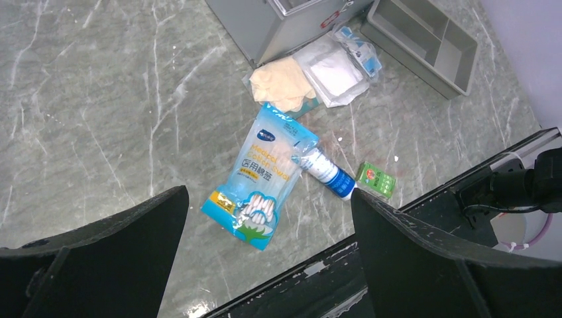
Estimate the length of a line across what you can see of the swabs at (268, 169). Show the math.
Actual span ≈ 17.5 cm
Opposite edges: (231, 232), (297, 121)
Span in the image = sqrt((297 - 231)^2 + (232 - 121)^2) = 129 px
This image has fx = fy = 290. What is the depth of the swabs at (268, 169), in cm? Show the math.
Depth = focal length * actual span / span in the image = 290 * 17.5 / 129 = 39.3 cm
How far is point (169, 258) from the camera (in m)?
0.127
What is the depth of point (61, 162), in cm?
30.1
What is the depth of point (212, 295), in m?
0.326
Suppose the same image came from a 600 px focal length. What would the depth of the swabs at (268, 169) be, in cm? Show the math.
Depth = focal length * actual span / span in the image = 600 * 17.5 / 129 = 81.4 cm
